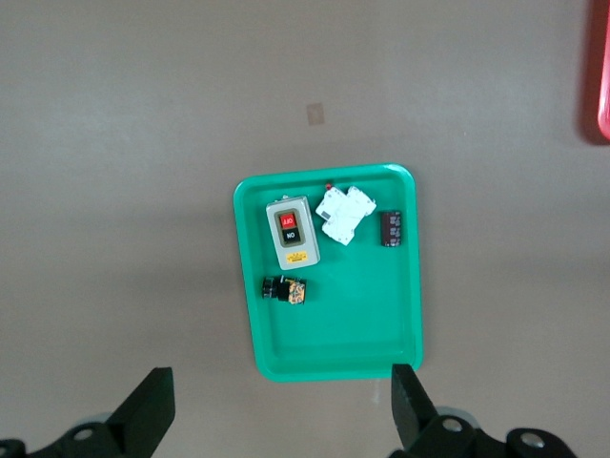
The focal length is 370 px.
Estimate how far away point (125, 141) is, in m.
0.567
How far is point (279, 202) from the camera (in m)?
0.520
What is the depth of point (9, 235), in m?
0.619
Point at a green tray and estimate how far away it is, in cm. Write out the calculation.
Location: (356, 324)
Edge pixels: (322, 170), (339, 378)
Span in pixels = √((339 − 322)² + (378 − 170)²) = 209 px
Physical span ≈ 32.9 cm
Distance = focal length × physical span ÷ span in pixels = 370 × 32.9 ÷ 209 = 58.2 cm
